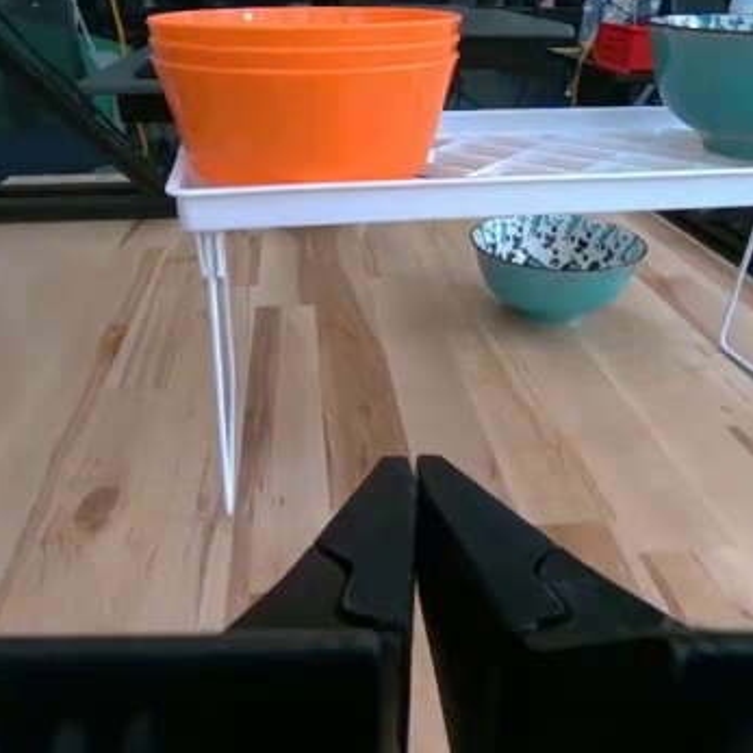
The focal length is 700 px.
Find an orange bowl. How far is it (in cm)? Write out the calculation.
Position in the image: (317, 124)
Opposite edges: (175, 123), (436, 117)
Size in the image = √((436 - 175)² + (123 - 117)²) = 261 px
True size ≈ 10.3 cm
Distance = focal length · true size / size in the image = 700 · 10.3 / 261 = 27.6 cm
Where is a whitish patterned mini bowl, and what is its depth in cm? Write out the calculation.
Position in the image: (558, 274)
Opposite edges: (480, 269), (634, 269)
Size in the image = 634 - 480 = 154 px
True size ≈ 9.9 cm
Distance = focal length · true size / size in the image = 700 · 9.9 / 154 = 45.0 cm
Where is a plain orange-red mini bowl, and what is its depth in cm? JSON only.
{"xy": [369, 57], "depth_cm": 25.3}
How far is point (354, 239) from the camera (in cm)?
65.7
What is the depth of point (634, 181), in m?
0.274
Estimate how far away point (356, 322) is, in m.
0.506
